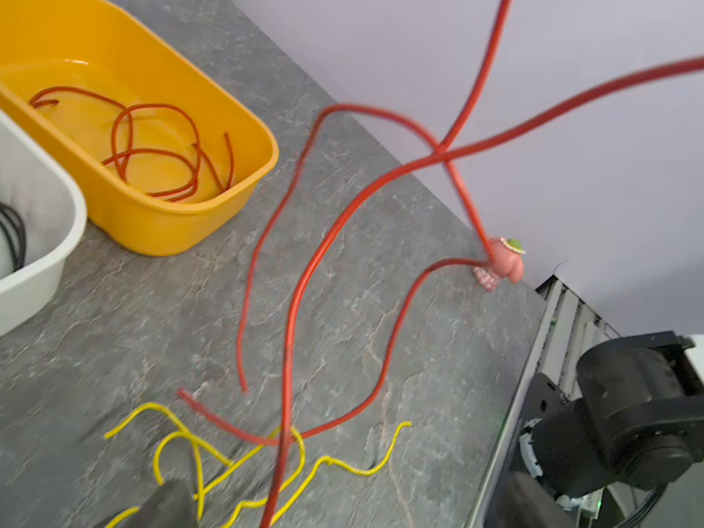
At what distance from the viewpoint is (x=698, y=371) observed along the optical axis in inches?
12.27

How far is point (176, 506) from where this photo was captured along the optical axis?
0.085 meters

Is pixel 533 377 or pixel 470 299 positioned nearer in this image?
pixel 533 377

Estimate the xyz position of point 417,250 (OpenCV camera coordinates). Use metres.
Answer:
(0.076, -0.015, 0.522)

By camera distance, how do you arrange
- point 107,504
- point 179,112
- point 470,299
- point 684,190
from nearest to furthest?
point 107,504 < point 179,112 < point 470,299 < point 684,190

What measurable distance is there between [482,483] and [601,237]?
1.305 feet

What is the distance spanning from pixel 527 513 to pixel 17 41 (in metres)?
0.475

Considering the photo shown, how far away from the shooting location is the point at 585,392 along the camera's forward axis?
34.1 centimetres

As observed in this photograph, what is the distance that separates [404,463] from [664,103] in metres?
0.495

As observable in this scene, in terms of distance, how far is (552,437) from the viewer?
374mm

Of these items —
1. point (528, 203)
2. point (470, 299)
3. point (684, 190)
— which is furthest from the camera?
point (528, 203)

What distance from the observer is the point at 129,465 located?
24.5cm

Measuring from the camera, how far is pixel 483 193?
0.665 metres

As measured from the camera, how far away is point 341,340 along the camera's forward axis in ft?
1.246

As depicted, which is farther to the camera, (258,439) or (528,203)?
(528,203)

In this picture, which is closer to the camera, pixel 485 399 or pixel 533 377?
pixel 485 399

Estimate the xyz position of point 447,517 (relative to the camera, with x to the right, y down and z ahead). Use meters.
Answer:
(0.069, 0.172, 0.328)

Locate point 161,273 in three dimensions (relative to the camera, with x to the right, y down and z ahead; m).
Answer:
(-0.144, 0.007, 0.329)

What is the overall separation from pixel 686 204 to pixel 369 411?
48.4cm

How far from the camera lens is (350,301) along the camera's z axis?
0.414m

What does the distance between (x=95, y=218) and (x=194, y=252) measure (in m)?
0.076

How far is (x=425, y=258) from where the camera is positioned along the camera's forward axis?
521 mm

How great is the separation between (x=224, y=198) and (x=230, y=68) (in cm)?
32.7
